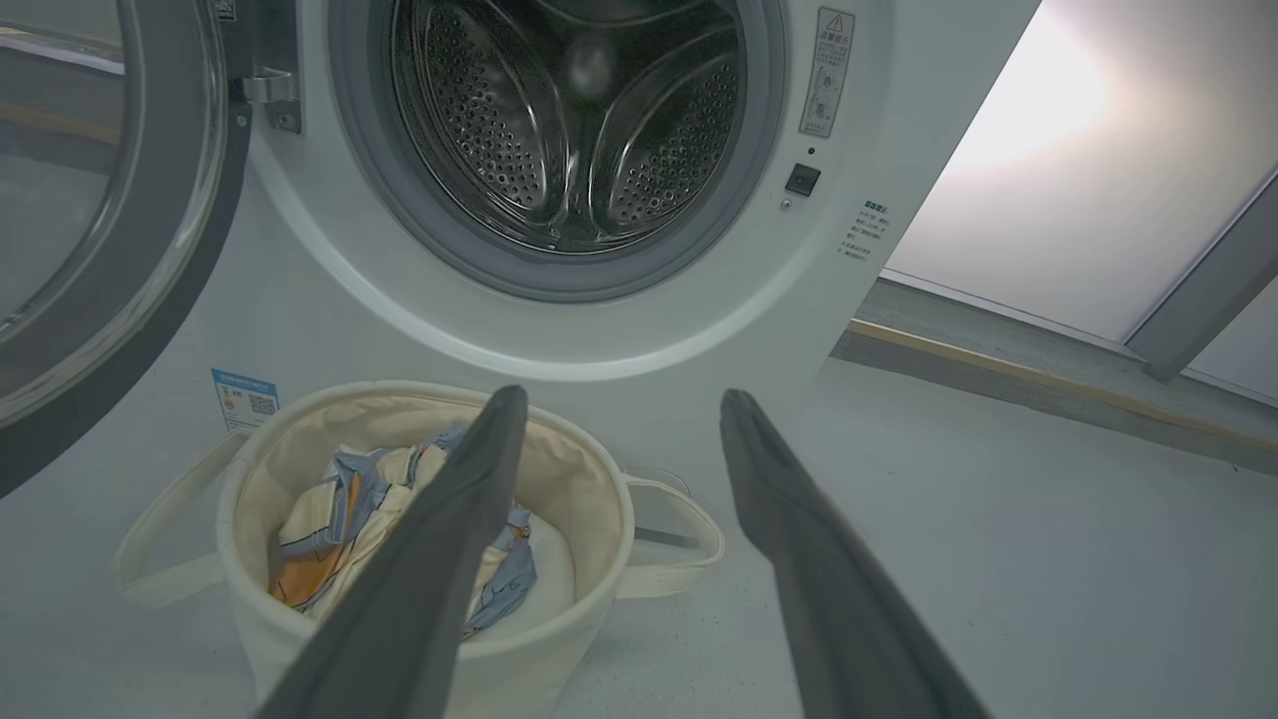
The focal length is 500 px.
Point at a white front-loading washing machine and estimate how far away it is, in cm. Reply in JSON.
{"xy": [570, 198], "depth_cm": 46.2}
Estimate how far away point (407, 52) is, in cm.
38.8
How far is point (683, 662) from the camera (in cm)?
54.6
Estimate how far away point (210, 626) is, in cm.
44.8
